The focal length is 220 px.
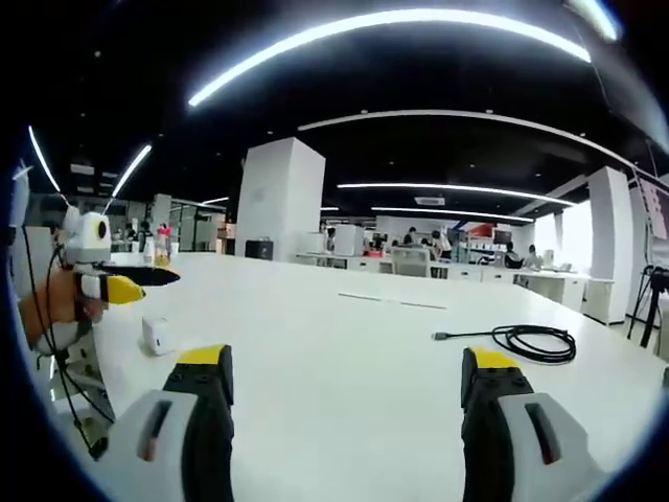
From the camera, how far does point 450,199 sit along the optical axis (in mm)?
5032

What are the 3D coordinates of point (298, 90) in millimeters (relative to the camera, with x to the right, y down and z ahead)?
(-607, -2043, 2142)

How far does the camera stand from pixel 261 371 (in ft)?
0.648

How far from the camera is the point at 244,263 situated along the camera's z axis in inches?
47.32

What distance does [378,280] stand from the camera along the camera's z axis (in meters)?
0.905

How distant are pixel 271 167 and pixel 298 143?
59.0 centimetres

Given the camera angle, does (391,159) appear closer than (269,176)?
No

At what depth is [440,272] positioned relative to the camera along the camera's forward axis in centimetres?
238.4

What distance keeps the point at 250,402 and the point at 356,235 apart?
269.9 cm

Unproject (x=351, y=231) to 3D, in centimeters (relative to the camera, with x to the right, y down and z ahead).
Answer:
(5.9, -28.2, 274.7)

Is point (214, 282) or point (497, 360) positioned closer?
point (497, 360)

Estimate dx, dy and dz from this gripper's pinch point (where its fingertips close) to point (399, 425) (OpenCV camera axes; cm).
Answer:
(3.1, 8.0, 0.5)

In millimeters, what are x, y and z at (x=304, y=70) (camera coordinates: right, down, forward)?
(-475, -2060, 1797)

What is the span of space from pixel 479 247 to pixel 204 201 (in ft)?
24.212

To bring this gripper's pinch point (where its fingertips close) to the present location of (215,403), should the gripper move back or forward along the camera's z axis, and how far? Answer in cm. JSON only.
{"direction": "back", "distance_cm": 7.2}

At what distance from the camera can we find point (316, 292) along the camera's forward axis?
618mm

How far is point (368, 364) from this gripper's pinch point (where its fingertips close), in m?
0.134

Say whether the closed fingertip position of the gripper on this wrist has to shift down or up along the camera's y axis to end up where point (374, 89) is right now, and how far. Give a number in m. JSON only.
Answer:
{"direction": "up", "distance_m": 2.040}

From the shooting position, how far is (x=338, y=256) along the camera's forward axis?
2745mm

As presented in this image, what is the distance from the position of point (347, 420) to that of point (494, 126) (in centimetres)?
355.7

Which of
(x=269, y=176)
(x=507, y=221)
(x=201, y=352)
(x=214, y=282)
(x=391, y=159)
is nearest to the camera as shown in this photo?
(x=201, y=352)

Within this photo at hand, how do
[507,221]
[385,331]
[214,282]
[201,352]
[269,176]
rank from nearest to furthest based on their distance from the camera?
1. [201,352]
2. [385,331]
3. [214,282]
4. [269,176]
5. [507,221]

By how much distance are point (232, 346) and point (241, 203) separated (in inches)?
146.86

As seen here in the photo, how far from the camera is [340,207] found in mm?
5765

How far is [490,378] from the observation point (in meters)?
0.070

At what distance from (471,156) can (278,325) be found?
13.639ft

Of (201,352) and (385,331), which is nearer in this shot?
(201,352)
